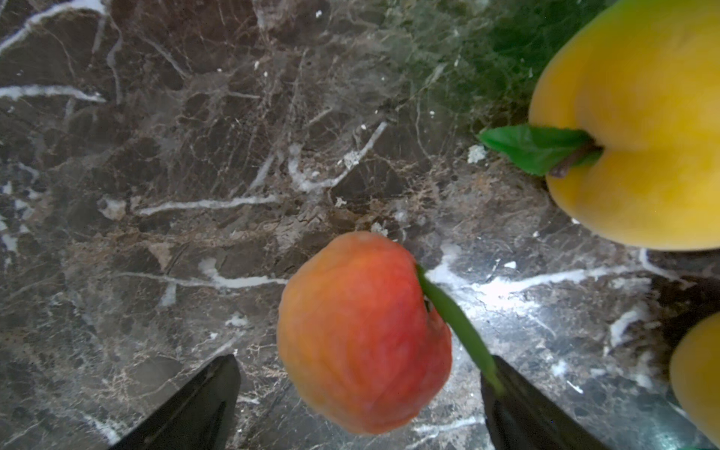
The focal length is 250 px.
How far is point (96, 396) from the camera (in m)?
0.15
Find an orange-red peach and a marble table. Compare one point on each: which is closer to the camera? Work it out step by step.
Orange-red peach: pixel (362, 331), depth ≈ 7.5 cm
Marble table: pixel (195, 156), depth ≈ 13.8 cm
Depths: 7.5 < 13.8
Answer: orange-red peach
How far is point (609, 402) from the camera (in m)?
0.14
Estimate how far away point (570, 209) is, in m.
0.11
